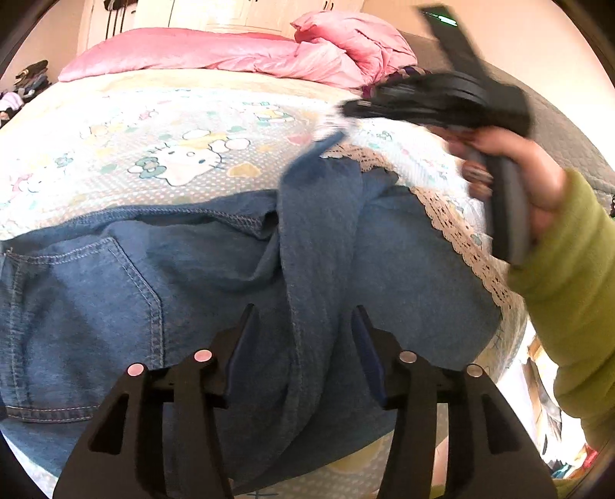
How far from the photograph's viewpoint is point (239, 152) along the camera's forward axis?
23.8 cm

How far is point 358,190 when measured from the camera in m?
0.203

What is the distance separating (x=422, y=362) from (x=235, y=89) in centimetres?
55.2

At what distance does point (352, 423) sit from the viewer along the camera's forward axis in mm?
99

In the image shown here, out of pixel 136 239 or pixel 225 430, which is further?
pixel 136 239

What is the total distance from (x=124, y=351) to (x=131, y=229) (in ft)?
0.240

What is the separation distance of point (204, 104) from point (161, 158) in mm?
190

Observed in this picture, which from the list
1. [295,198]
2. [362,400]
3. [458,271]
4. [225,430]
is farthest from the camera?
[458,271]

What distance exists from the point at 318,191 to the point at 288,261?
0.071m

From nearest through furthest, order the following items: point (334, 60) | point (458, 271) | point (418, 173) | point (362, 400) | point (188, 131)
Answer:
point (362, 400) < point (458, 271) < point (188, 131) < point (418, 173) < point (334, 60)

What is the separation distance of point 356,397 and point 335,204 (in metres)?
0.129

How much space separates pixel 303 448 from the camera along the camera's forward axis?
8.6cm

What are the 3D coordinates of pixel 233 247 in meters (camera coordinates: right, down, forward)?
(-0.044, -0.003, 0.139)

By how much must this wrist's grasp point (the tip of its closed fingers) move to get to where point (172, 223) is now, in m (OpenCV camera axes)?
(-0.088, -0.054, 0.008)

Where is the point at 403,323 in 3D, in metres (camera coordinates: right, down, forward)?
(0.066, 0.048, 0.146)

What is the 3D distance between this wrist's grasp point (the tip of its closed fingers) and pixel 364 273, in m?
0.058

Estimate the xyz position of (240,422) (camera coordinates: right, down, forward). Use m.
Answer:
(-0.030, 0.079, 0.085)

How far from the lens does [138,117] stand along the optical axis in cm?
24.7

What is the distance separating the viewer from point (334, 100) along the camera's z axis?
558 mm

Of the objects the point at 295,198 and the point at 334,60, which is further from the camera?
the point at 334,60

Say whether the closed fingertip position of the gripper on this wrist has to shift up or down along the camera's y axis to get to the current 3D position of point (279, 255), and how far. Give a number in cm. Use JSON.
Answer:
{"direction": "up", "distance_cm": 3.3}

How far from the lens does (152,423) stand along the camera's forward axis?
4.5 cm

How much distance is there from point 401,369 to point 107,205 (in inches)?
9.09

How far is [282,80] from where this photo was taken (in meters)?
0.594

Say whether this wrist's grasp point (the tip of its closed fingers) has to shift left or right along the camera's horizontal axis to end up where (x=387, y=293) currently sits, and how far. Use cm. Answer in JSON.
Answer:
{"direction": "right", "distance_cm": 5.8}

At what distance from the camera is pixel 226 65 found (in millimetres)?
560
